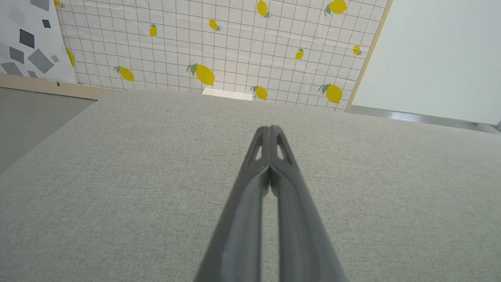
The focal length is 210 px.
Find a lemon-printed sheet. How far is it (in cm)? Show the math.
Position in the image: (176, 30)
Opposite edges: (59, 18), (369, 47)
Span in pixels = √((369 - 59)² + (47 - 18)²) = 311 px
Real span ≈ 125.3 cm
Depth = focal length · real span / span in pixels = 210 · 125.3 / 311 = 84.6 cm
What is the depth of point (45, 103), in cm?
94.1
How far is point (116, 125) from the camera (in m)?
0.326
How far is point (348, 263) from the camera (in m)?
0.194
